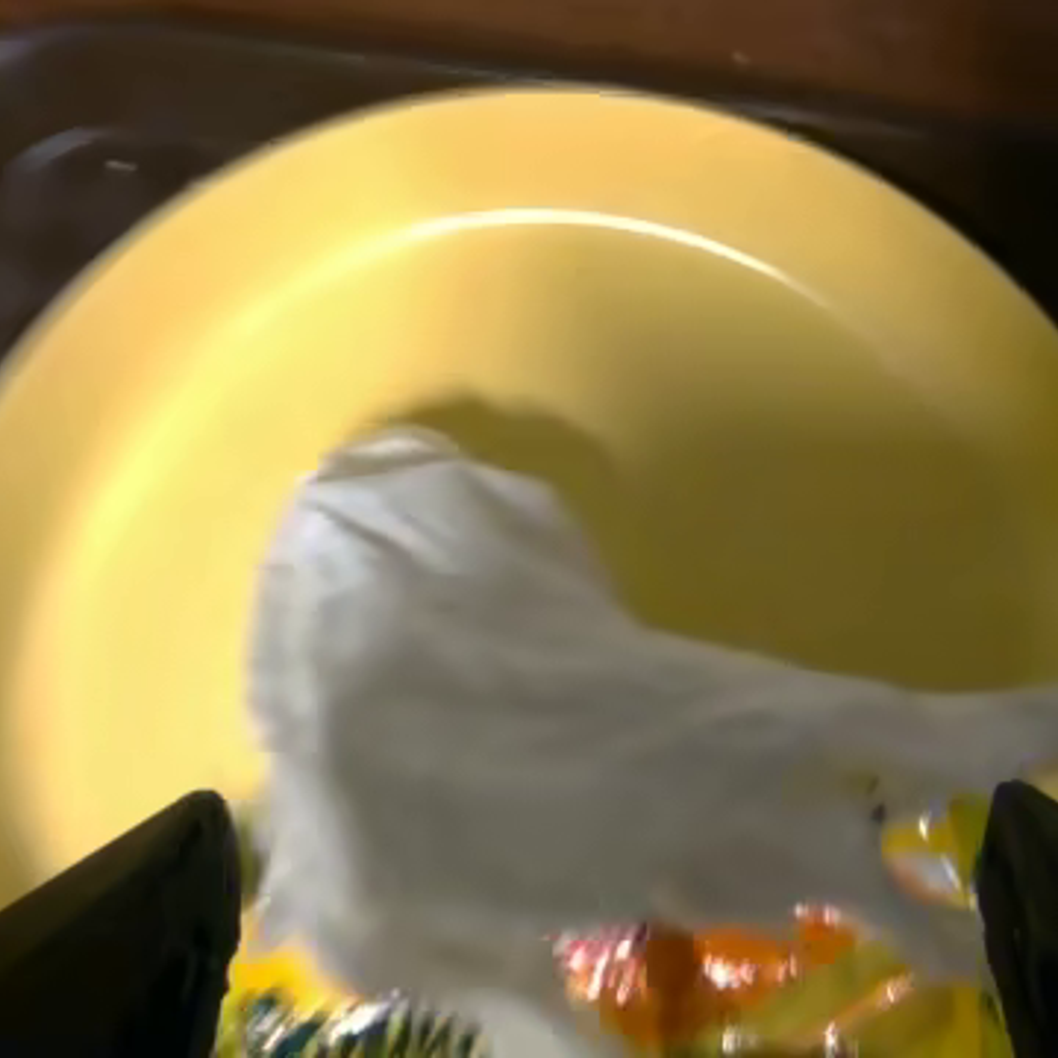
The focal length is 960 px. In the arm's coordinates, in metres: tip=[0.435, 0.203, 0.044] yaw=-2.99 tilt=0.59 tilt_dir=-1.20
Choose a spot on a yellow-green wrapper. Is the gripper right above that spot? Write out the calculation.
Yellow-green wrapper: pixel (686, 985)
Spot straight below the gripper: (637, 807)
Error right in the picture ≈ 0.008 m
Error up in the picture ≈ -0.020 m
Picture right, in the arm's axes = (cos(yaw), sin(yaw)) = (cos(-2.99), sin(-2.99)) = (-0.989, -0.151)
Picture up, in the arm's axes = (-sin(yaw), cos(yaw)) = (0.151, -0.989)
Move = error right × picture right + error up × picture up = 0.008 × (-0.989, -0.151) + (-0.020) × (0.151, -0.989) = (-0.011, 0.019) m
Goal = tip + move = (0.435, 0.203) + (-0.011, 0.019) = (0.424, 0.222) m
Distance to move = √((-0.011)² + 0.019²) = 0.022 m
Lined up (within 0.02 m)? 0.022 ≥ 0.02, so no
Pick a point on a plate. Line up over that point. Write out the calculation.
Plate: pixel (101, 530)
Spot straight below the gripper: (637, 807)
Error right in the picture ≈ -0.088 m
Error up in the picture ≈ 0.042 m
Picture right, in the arm's axes = (cos(yaw), sin(yaw)) = (cos(-2.99), sin(-2.99)) = (-0.989, -0.151)
Picture up, in the arm's axes = (-sin(yaw), cos(yaw)) = (0.151, -0.989)
Move = error right × picture right + error up × picture up = -0.088 × (-0.989, -0.151) + 0.042 × (0.151, -0.989) = (0.093, -0.028) m
Goal = tip + move = (0.435, 0.203) + (0.093, -0.028) = (0.528, 0.175) m
Distance to move = √(0.093² + (-0.028)²) = 0.097 m
Lined up to begin with (within 0.02 m)? 0.097 ≥ 0.02, so no
